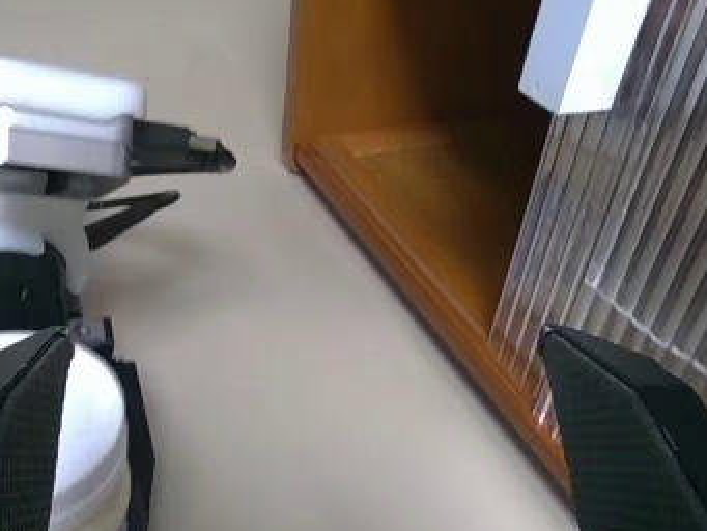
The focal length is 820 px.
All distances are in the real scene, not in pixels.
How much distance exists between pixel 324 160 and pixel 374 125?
0.127ft

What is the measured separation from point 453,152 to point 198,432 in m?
0.221

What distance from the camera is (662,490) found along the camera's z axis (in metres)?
0.082

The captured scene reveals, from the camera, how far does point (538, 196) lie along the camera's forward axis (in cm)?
29.9

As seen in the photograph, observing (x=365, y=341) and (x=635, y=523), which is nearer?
(x=635, y=523)

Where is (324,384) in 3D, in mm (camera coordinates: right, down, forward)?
(-13, 52, 355)

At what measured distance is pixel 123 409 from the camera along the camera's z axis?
0.632 ft

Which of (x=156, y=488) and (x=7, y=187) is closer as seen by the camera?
(x=7, y=187)

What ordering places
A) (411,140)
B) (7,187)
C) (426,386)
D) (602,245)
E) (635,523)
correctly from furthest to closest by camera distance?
1. (411,140)
2. (426,386)
3. (602,245)
4. (7,187)
5. (635,523)

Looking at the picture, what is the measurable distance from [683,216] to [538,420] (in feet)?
0.351

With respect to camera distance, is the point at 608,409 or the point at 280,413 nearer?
the point at 608,409

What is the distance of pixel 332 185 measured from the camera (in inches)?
16.87

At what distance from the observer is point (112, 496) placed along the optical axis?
19.2cm

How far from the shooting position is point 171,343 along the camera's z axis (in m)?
0.363

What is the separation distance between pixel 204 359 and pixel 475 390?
119mm

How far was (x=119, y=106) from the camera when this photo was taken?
0.205 meters

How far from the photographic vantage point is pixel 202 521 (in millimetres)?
298

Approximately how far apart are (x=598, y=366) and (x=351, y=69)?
13.79 inches

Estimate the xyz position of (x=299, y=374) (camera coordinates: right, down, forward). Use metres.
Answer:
(-0.024, 0.048, 0.358)

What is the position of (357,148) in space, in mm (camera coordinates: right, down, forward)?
(1, -64, 453)

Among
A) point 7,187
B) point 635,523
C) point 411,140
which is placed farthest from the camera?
point 411,140

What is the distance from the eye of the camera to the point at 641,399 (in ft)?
0.294
